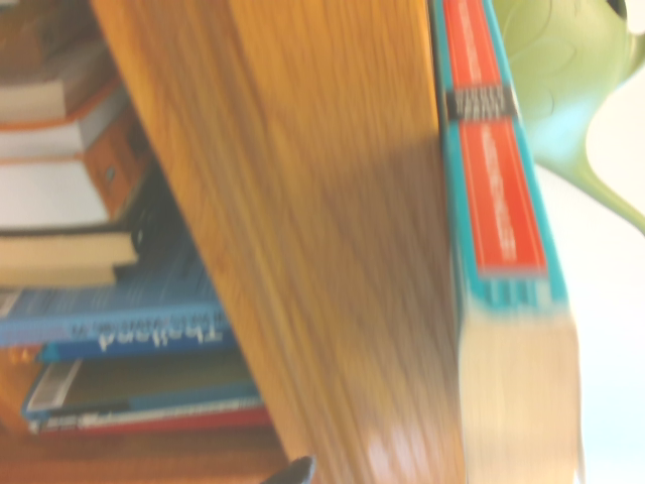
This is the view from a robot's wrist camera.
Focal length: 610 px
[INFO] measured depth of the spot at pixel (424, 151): 20.3 cm
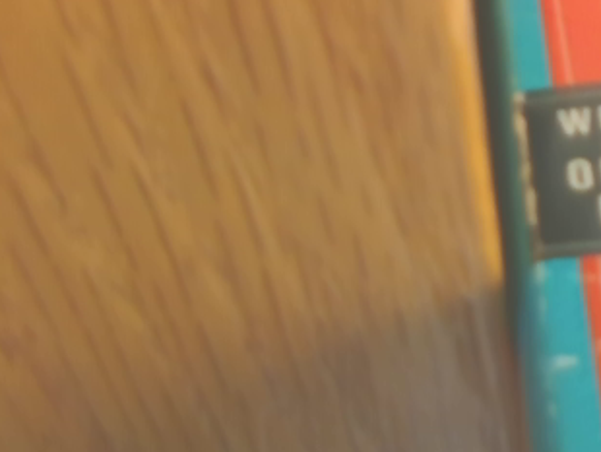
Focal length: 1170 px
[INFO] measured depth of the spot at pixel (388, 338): 10.4 cm
